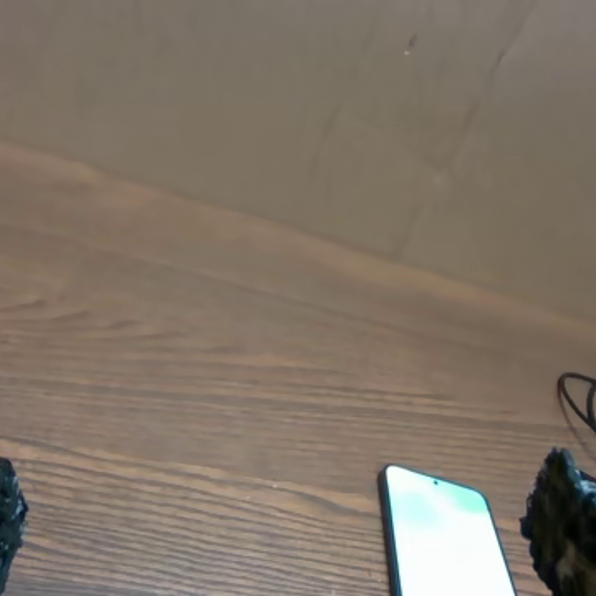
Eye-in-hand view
The approach depth from the fingertips to the phone is about 0.153 metres.
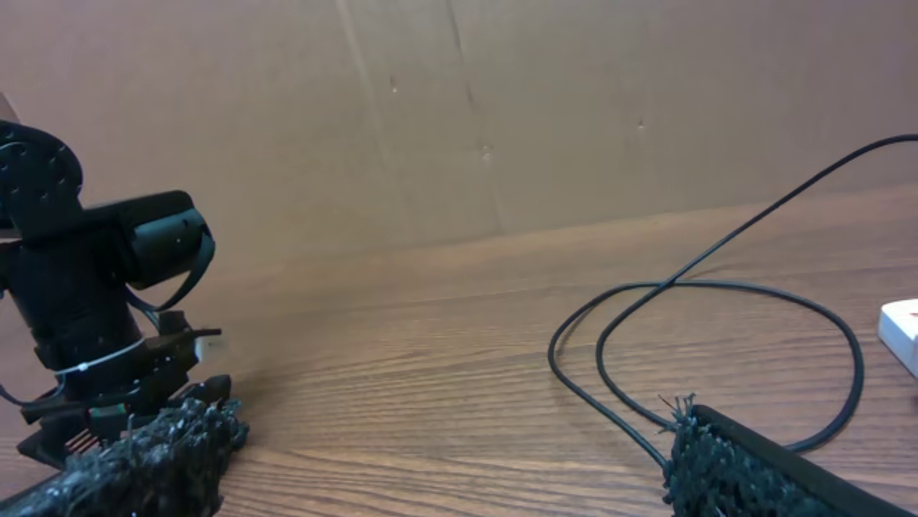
The approach depth from the fingertips to the white adaptor block at pixel (897, 331) is about 0.176 metres.
